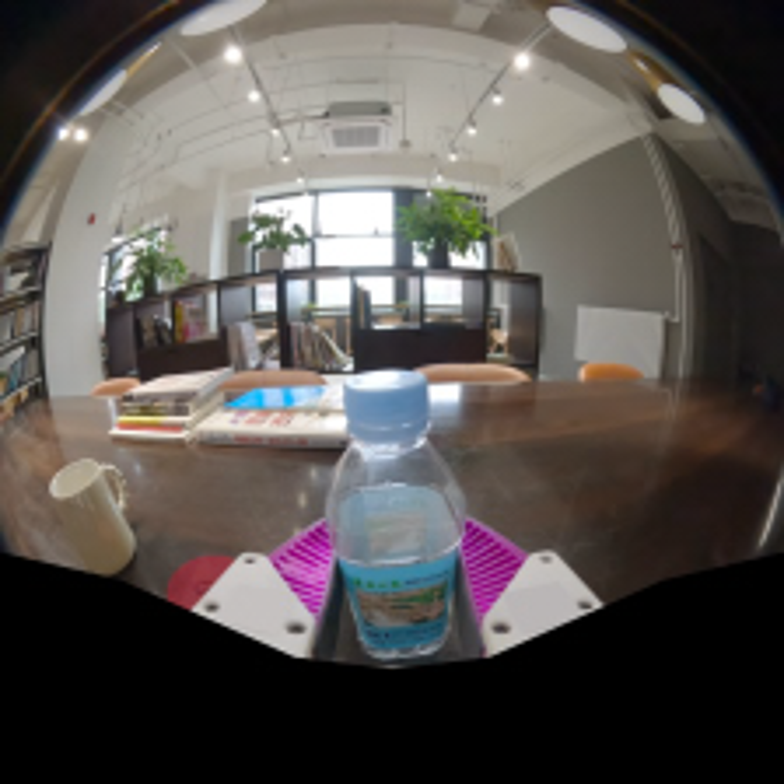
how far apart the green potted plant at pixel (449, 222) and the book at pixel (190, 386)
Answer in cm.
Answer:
Approximately 159.7cm
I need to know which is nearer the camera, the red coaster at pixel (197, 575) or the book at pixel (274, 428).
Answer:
The red coaster
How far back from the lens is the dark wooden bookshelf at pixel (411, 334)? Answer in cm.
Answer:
Approximately 161.7cm
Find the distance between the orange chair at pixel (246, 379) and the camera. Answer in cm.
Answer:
Approximately 85.9cm
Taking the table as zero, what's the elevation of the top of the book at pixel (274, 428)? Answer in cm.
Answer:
Approximately 3.2cm
